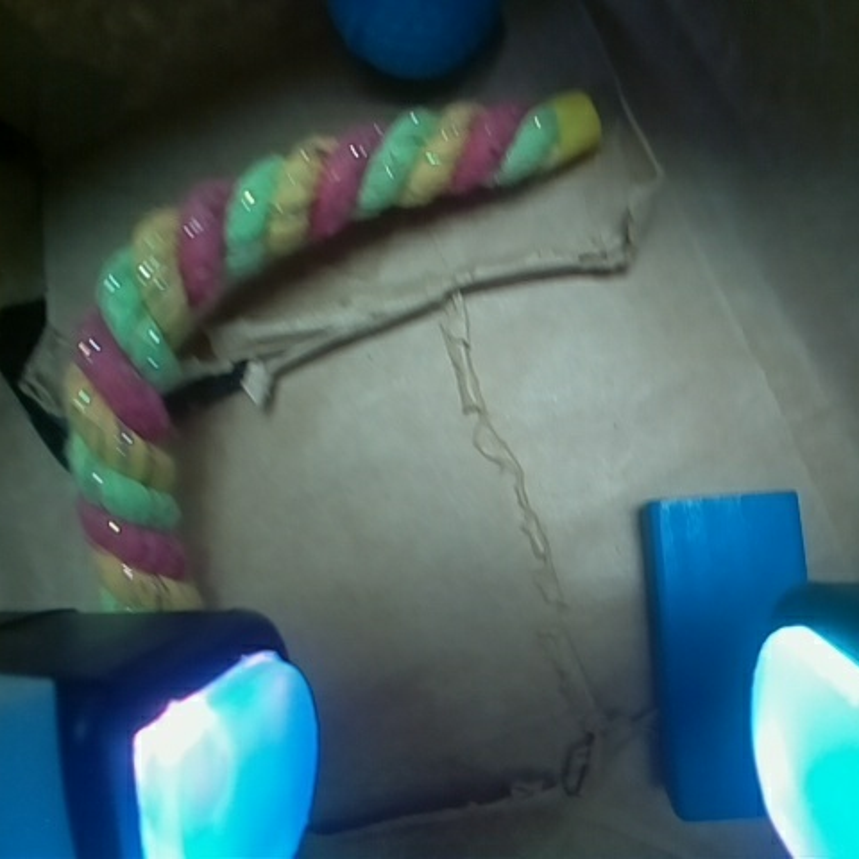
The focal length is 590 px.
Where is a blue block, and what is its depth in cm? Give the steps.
Position in the image: (722, 607)
Edges: (720, 497), (739, 818)
Size in pixels = sqrt((739 - 720)^2 + (818 - 497)^2) = 322 px
Real size ≈ 6.2 cm
Distance = focal length * real size / size in pixels = 590 * 6.2 / 322 = 11.4 cm
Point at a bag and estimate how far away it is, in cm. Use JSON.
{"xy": [403, 519], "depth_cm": 13.5}
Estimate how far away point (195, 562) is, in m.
0.138
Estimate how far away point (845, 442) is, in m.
0.130
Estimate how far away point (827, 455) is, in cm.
13.0
